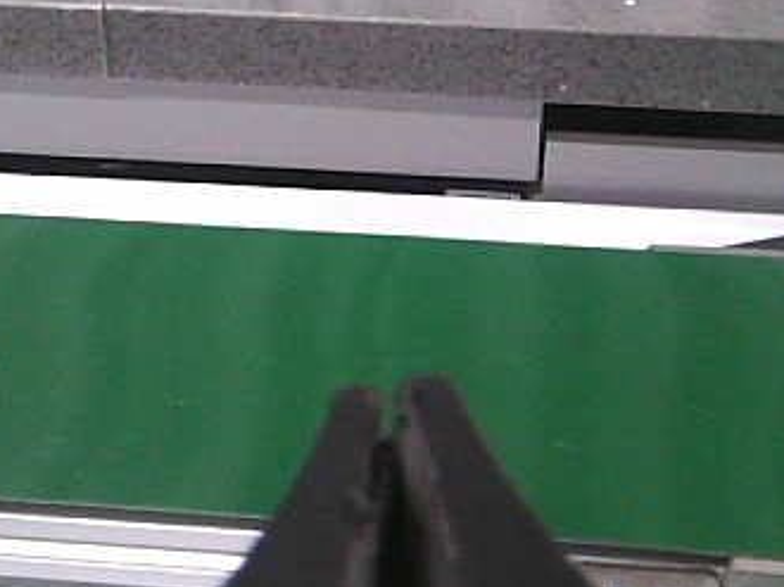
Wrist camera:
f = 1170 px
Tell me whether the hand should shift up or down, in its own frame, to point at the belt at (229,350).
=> Go down.
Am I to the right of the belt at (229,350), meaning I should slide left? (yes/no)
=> Yes.
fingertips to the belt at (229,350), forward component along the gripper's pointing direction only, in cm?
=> 21.0 cm ahead.
